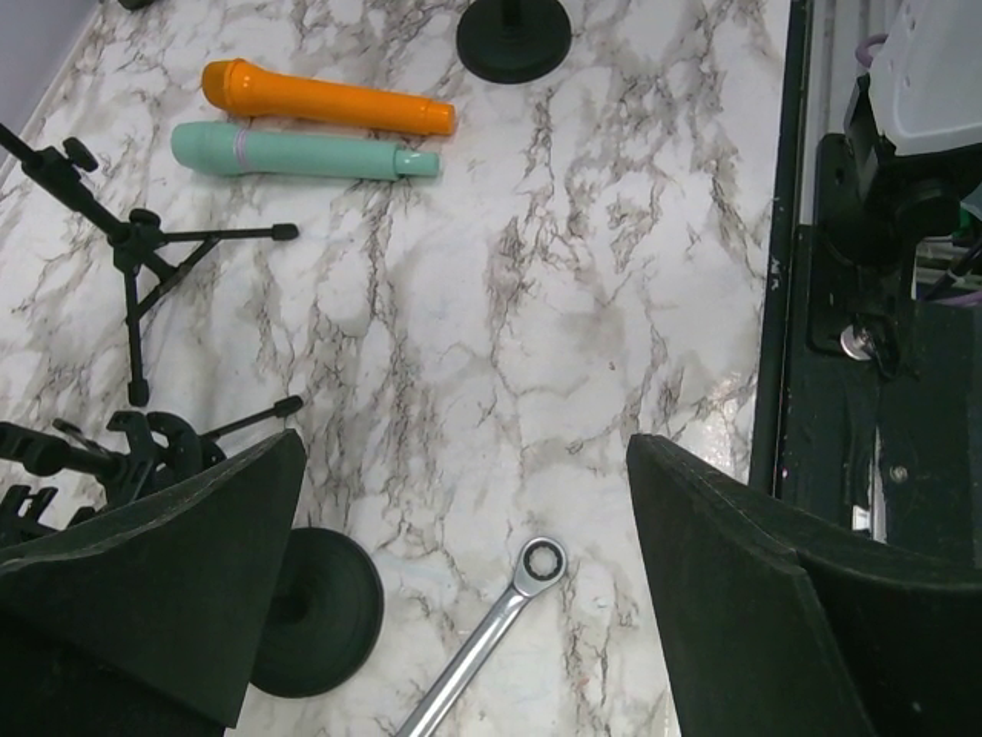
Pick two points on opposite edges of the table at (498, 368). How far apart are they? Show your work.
Real size ≈ 48.5 cm
Edge pixels: (146, 368), (755, 368)
Size in the image = 755 − 146 = 609 px
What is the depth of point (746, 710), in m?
0.084
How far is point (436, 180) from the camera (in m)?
0.530
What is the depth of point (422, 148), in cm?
54.2
